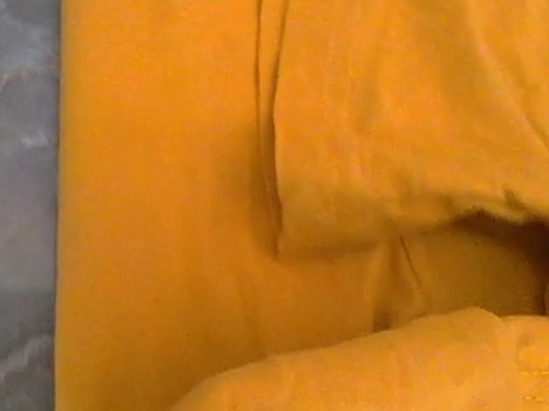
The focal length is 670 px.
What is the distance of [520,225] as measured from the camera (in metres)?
0.218

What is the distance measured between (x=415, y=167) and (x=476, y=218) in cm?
3.6

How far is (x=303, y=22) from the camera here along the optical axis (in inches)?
8.20

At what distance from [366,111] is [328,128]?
1.4cm

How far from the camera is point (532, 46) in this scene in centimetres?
23.2

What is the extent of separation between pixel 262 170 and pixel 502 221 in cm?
7.8

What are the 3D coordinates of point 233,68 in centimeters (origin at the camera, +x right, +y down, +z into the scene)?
(-1.2, -4.0, 20.0)

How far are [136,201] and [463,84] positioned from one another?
107mm

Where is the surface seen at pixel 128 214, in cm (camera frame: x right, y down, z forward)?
(-4.0, 0.3, 18.1)

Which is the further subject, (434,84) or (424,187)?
(434,84)

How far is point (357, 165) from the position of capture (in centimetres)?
19.2

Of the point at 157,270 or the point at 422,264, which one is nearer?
the point at 157,270

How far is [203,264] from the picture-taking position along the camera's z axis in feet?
0.610

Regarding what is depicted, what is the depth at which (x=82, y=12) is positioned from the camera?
18.9 cm

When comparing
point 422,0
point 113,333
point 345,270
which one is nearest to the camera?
point 113,333

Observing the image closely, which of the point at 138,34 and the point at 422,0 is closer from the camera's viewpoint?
the point at 138,34

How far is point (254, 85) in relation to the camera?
0.201 metres

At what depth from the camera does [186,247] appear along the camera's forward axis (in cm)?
18.5

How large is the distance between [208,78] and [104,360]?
85 mm

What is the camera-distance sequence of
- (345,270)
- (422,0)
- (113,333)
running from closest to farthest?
(113,333) → (345,270) → (422,0)

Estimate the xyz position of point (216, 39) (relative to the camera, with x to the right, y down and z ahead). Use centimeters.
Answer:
(-1.7, -4.8, 19.9)

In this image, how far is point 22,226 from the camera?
0.175 m

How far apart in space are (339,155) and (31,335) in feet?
0.323
